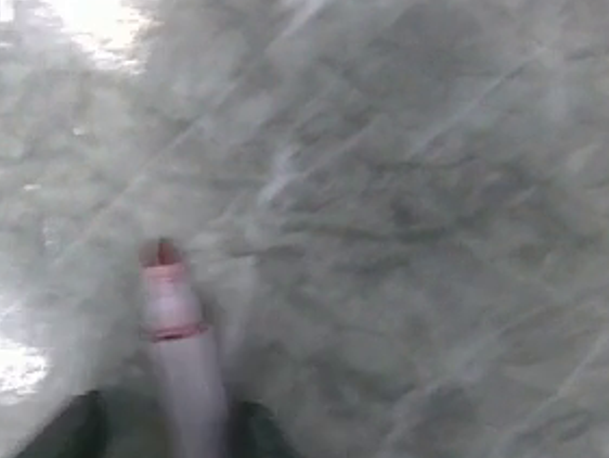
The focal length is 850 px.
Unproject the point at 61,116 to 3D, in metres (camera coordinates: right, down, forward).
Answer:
(-0.040, -0.018, 0.138)

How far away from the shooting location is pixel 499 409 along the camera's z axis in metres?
0.15

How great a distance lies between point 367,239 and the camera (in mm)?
146

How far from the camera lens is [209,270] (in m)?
0.14

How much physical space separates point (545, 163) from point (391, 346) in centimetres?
3.9

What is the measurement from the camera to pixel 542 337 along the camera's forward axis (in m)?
0.15

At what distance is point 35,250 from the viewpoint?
141 mm

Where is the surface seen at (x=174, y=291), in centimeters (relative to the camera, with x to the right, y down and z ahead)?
(-2.2, 1.1, 14.4)

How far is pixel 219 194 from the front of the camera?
14.3 centimetres

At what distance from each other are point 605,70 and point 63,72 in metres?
0.09

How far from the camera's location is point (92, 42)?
13.7cm

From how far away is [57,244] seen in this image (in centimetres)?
14.2

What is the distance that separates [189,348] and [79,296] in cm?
2.1

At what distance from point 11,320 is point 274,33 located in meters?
0.07

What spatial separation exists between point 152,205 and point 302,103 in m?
0.03

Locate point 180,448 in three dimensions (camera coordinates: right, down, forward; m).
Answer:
(-0.022, 0.040, 0.149)

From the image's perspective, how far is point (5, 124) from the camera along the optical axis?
13.8cm

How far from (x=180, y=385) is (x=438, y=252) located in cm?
5.0
